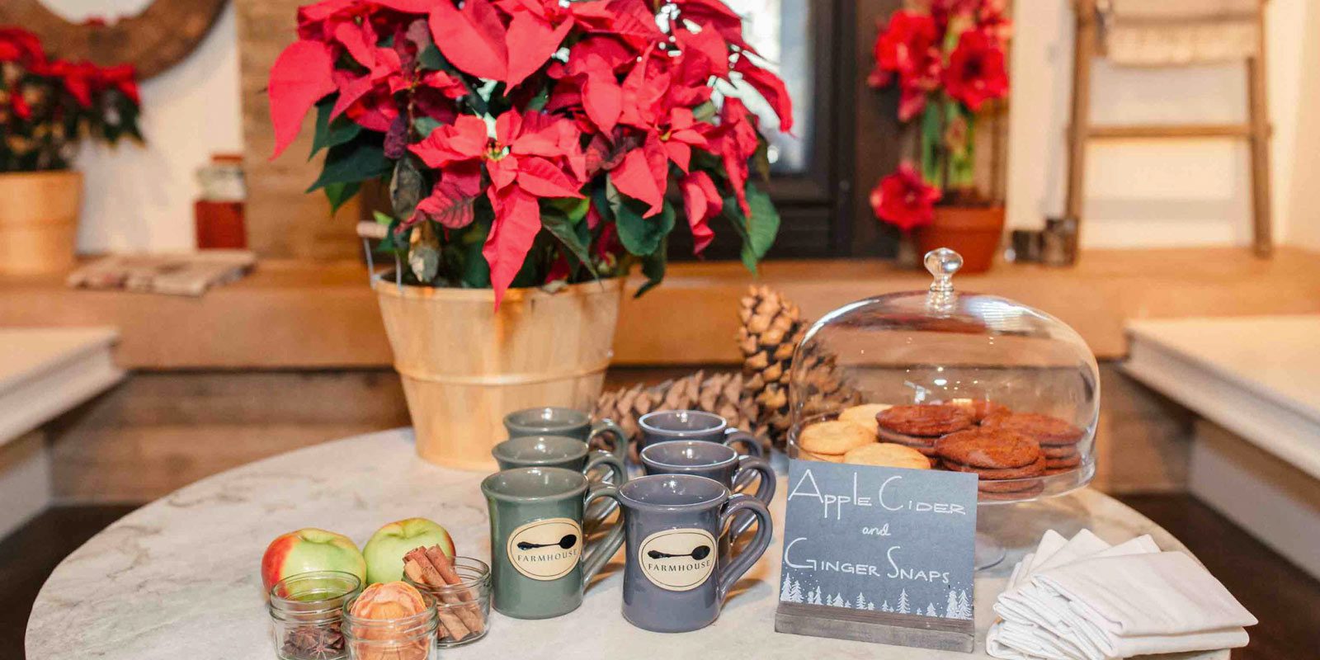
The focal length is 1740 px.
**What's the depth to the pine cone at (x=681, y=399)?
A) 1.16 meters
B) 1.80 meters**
B

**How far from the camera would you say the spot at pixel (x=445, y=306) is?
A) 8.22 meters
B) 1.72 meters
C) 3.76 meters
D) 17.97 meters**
B

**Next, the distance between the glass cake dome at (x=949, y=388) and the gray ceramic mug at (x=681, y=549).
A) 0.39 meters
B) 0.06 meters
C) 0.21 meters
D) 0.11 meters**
A

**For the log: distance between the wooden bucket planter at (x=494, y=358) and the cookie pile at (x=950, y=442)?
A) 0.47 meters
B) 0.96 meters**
A

